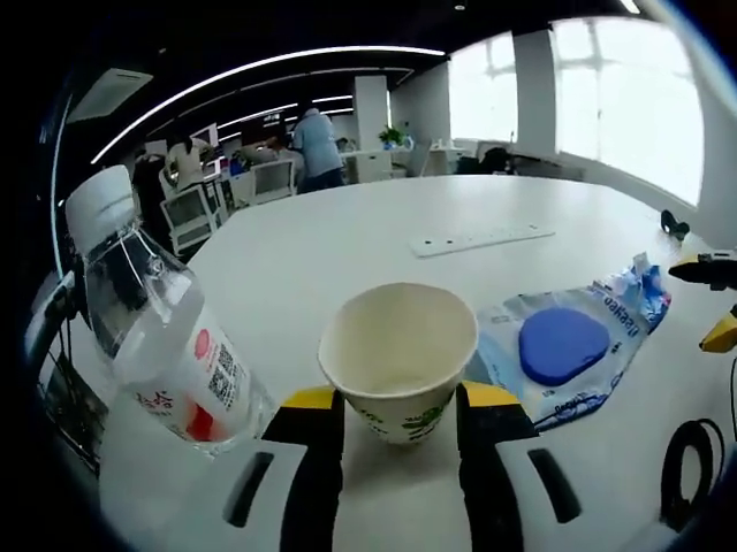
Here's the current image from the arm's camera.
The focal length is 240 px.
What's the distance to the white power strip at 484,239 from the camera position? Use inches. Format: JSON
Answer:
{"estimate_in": 14.5}
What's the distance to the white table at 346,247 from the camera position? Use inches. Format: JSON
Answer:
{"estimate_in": 14.6}
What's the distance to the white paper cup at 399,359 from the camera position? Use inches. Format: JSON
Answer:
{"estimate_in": 5.5}
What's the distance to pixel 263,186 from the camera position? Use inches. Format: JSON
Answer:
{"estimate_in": 76.2}
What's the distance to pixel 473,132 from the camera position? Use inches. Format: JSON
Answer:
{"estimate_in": 127.7}
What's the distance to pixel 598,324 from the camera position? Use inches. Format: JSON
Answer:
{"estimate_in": 6.9}
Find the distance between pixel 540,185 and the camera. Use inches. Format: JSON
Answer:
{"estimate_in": 31.4}
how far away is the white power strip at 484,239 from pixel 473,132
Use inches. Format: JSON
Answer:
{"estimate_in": 153.9}
